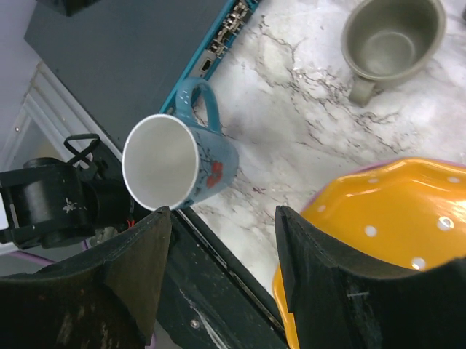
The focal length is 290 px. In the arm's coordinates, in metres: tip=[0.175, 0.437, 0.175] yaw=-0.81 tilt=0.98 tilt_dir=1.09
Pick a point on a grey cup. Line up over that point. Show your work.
Grey cup: pixel (390, 38)
Going straight down, the gripper lands at: (298, 199)
Offset right in the picture ≈ 0.087 m
Offset up in the picture ≈ 0.139 m
Picture right, in the arm's axes = (cos(yaw), sin(yaw)) = (cos(-0.81), sin(-0.81)) = (0.689, -0.724)
Picture up, in the arm's axes = (-sin(yaw), cos(yaw)) = (0.724, 0.689)
Move = offset right × picture right + offset up × picture up = 0.087 × (0.689, -0.724) + 0.139 × (0.724, 0.689) = (0.161, 0.033) m
New position = tip + move = (0.175, 0.437) + (0.161, 0.033) = (0.336, 0.470) m
Length of the move = √(0.161² + 0.033²) = 0.164 m
Already lined up (within 0.02 m)? 0.164 ≥ 0.02, so no
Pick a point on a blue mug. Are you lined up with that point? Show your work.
Blue mug: pixel (178, 163)
Going straight down, the gripper lands at: (298, 199)
Offset right in the picture ≈ -0.116 m
Offset up in the picture ≈ 0.040 m
Picture right, in the arm's axes = (cos(yaw), sin(yaw)) = (cos(-0.81), sin(-0.81)) = (0.689, -0.724)
Picture up, in the arm's axes = (-sin(yaw), cos(yaw)) = (0.724, 0.689)
Move = offset right × picture right + offset up × picture up = -0.116 × (0.689, -0.724) + 0.040 × (0.724, 0.689) = (-0.051, 0.112) m
New position = tip + move = (0.175, 0.437) + (-0.051, 0.112) = (0.124, 0.549) m
Length of the move = √((-0.051)² + 0.112²) = 0.123 m
Lined up (within 0.02 m)? 0.123 ≥ 0.02, so no
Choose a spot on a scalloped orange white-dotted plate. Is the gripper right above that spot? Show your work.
Scalloped orange white-dotted plate: pixel (398, 211)
Going straight down, the gripper lands at: (298, 199)
Offset right in the picture ≈ 0.086 m
Offset up in the picture ≈ -0.006 m
Picture right, in the arm's axes = (cos(yaw), sin(yaw)) = (cos(-0.81), sin(-0.81)) = (0.689, -0.724)
Picture up, in the arm's axes = (-sin(yaw), cos(yaw)) = (0.724, 0.689)
Move = offset right × picture right + offset up × picture up = 0.086 × (0.689, -0.724) + (-0.006) × (0.724, 0.689) = (0.055, -0.066) m
New position = tip + move = (0.175, 0.437) + (0.055, -0.066) = (0.230, 0.371) m
Length of the move = √(0.055² + (-0.066)²) = 0.086 m
Lined up (within 0.02 m)? 0.086 ≥ 0.02, so no
